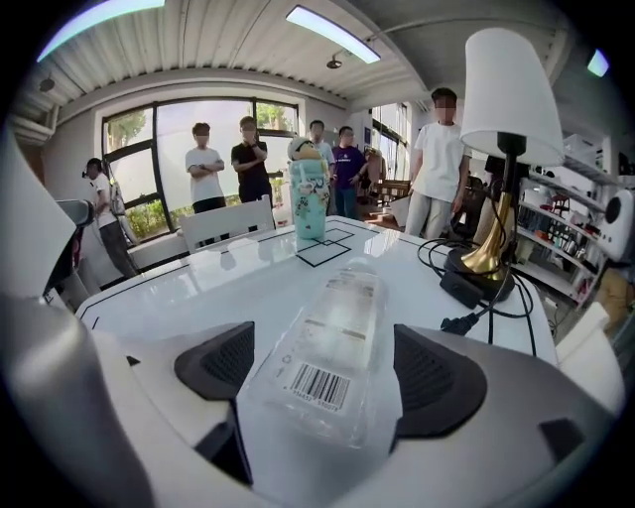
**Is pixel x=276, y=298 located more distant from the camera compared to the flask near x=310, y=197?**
No.

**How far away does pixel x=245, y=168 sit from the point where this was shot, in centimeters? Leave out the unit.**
147.3

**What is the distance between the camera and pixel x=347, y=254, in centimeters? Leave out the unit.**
31.2

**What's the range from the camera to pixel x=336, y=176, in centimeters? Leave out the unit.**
208.7

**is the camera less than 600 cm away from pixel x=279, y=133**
Yes.

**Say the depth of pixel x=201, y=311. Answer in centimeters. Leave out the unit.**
17.8

